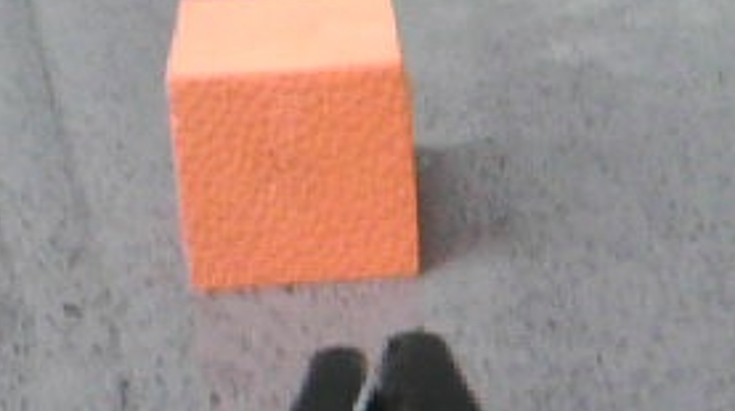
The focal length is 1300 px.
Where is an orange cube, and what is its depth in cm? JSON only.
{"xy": [290, 94], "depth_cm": 31.5}
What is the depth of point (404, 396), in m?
0.100
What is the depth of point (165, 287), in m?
0.339
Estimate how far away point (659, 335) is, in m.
0.305
